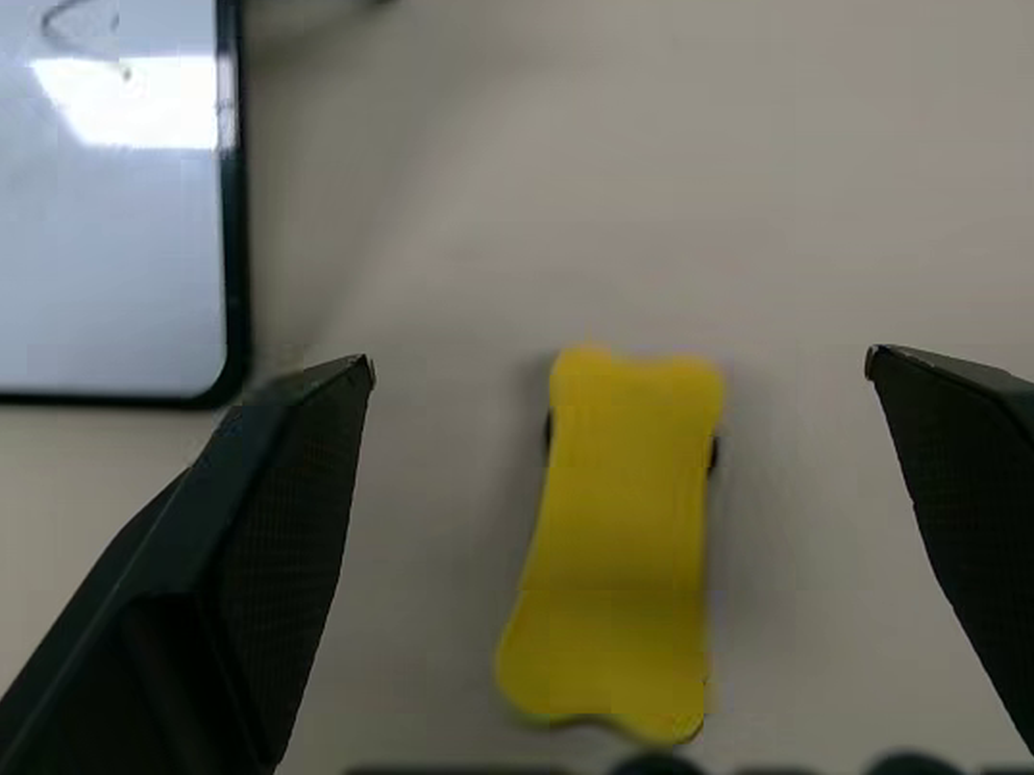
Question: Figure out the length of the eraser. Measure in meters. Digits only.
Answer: 0.072

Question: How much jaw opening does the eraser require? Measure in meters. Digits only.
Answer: 0.035

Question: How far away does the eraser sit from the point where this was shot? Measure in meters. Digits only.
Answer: 0.153

